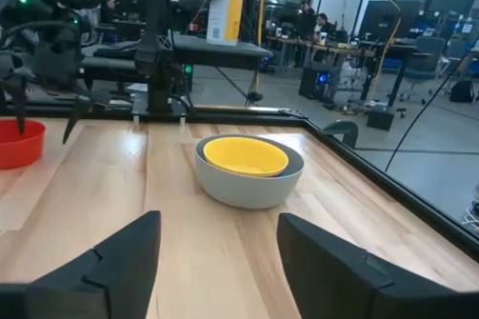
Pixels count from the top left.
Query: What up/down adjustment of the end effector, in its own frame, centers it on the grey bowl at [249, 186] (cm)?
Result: 10.4cm down
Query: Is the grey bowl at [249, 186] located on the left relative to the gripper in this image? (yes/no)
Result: no
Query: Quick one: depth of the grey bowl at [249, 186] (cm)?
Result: approx. 39.8cm
